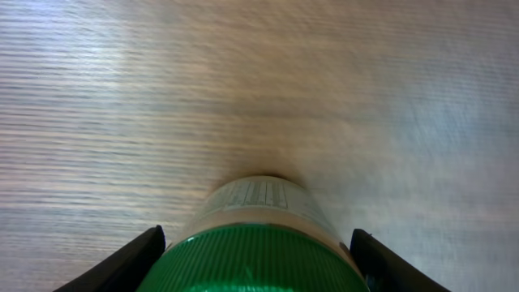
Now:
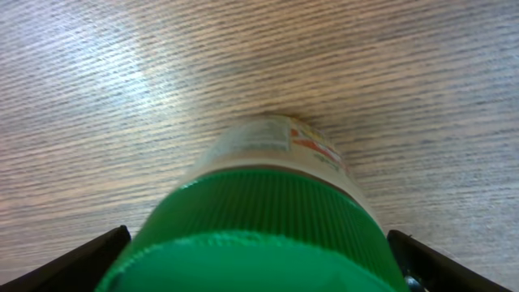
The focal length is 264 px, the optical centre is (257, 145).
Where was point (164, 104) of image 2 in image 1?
[137, 121]
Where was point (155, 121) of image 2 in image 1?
[122, 134]
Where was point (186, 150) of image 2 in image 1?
[147, 169]
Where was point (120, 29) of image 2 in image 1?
[110, 37]
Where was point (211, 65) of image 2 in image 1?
[195, 98]
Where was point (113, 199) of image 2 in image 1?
[52, 200]
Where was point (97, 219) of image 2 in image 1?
[24, 217]
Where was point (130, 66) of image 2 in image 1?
[111, 75]
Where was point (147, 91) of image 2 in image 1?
[122, 104]
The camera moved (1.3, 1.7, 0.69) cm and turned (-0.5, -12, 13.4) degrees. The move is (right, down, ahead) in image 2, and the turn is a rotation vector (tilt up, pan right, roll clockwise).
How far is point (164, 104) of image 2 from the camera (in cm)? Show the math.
Match in image 1: (137, 121)
Lens distortion: small
Corrected for the turn = (137, 121) rotated by (0.5, 12, -13.4) degrees = (196, 141)
Parallax in y = 141 - 104 = 37 px
Pixels from centre = 141 - 145 = -4 px
Depth = (focal length * move down - pixels from centre * move ahead) / parallax = (264 * 1.7 - (-4) * 0.69) / 37 = (448.8 - (-2.76)) / 37 = 451.56 / 37 = 12.2 cm
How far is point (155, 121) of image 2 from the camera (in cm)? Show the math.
Match in image 1: (122, 134)
Lens distortion: small
Corrected for the turn = (122, 134) rotated by (0.5, 12, -13.4) degrees = (186, 156)
Parallax in y = 156 - 121 = 35 px
Pixels from centre = 156 - 145 = 11 px
Depth = (focal length * move down - pixels from centre * move ahead) / parallax = (264 * 1.7 - 11 * 0.69) / 35 = (448.8 - 7.59) / 35 = 441.21 / 35 = 12.6 cm
